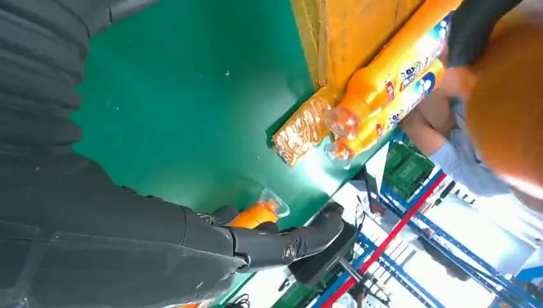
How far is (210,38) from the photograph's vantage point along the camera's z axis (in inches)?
10.64

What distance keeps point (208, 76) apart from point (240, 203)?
276 mm

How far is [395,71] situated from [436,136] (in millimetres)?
462

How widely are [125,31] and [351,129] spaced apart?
34.7 centimetres

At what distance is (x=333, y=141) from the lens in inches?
22.08

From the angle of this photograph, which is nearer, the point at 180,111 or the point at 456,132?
the point at 180,111

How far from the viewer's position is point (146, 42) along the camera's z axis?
233 mm

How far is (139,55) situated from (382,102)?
0.362m

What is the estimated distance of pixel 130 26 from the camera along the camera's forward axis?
0.713 ft

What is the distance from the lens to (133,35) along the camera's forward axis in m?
0.223

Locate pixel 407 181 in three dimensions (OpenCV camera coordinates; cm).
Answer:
(130.4, 24.3, 265.1)

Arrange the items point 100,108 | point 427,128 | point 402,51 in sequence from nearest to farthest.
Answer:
point 100,108, point 402,51, point 427,128

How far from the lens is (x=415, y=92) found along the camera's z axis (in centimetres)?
54.5

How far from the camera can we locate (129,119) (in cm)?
26.5

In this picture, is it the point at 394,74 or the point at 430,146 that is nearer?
the point at 394,74

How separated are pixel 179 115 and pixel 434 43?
411mm

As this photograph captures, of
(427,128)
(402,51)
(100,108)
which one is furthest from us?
(427,128)

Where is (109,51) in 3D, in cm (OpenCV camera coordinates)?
(-12.9, -8.3, 21.8)

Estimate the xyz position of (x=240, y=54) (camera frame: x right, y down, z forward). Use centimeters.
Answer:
(-3.5, -11.2, 30.5)

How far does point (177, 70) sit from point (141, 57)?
0.037m

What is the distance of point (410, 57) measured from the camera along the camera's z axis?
43.2cm

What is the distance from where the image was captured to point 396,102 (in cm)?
53.2
